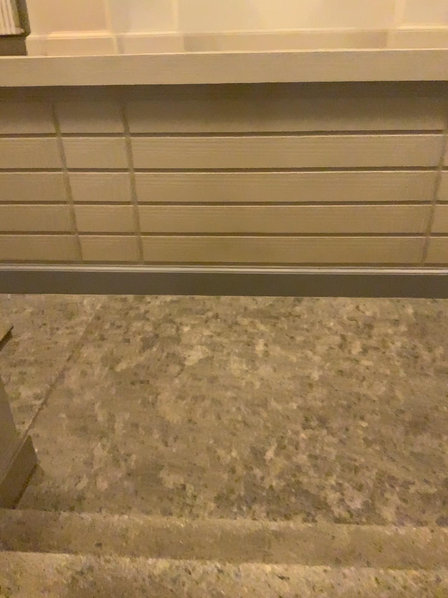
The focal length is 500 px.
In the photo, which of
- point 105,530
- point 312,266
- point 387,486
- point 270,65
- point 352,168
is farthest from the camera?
point 312,266

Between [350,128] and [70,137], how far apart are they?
7.95 feet

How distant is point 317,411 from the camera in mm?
3441

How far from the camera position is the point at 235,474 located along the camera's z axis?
9.64 ft

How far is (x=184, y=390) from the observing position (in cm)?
366

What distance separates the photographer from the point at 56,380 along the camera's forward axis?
3.77m

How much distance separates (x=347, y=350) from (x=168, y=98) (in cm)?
258

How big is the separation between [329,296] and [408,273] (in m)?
0.78

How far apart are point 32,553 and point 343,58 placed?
3915 mm

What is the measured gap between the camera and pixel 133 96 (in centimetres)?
418

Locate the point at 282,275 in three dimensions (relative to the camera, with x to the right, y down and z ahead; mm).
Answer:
(583, -165, 4879)

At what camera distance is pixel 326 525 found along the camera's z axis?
2.50 metres

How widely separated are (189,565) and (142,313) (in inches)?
109

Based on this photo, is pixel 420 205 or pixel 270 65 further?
pixel 420 205

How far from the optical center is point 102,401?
355cm

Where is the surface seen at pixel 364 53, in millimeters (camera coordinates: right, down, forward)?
(1130, -1911, 3980)

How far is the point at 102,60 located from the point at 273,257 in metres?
2.25

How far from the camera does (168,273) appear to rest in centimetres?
493

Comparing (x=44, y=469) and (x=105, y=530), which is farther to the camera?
(x=44, y=469)

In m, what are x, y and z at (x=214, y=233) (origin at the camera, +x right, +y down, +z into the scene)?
(-0.08, -0.56, 4.72)

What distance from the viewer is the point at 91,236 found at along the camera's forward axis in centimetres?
479

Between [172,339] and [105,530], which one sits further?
[172,339]

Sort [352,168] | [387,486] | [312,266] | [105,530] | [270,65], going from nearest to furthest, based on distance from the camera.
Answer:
[105,530] < [387,486] < [270,65] < [352,168] < [312,266]
